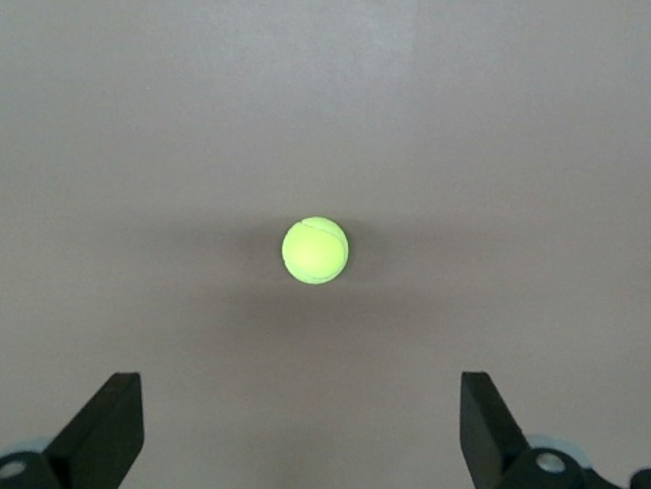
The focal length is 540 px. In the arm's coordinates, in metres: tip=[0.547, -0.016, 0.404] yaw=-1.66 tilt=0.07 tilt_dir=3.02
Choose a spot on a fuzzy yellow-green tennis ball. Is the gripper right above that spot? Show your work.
Fuzzy yellow-green tennis ball: at (315, 243)
Spot straight below the gripper: (327, 180)
Offset right in the picture ≈ -0.012 m
Offset up in the picture ≈ -0.047 m
Picture right, in the arm's axes = (cos(yaw), sin(yaw)) = (cos(-1.66), sin(-1.66)) = (-0.089, -0.996)
Picture up, in the arm's axes = (-sin(yaw), cos(yaw)) = (0.996, -0.089)
Move = offset right * picture right + offset up * picture up = -0.012 * (-0.089, -0.996) + (-0.047) * (0.996, -0.089) = (-0.046, 0.016) m
New position = tip + move = (0.547, -0.016) + (-0.046, 0.016) = (0.501, 0.000) m
Distance to move = sqrt((-0.046)^2 + 0.016^2) = 0.049 m
Lined up (within 0.02 m)? 0.049 >= 0.02, so no
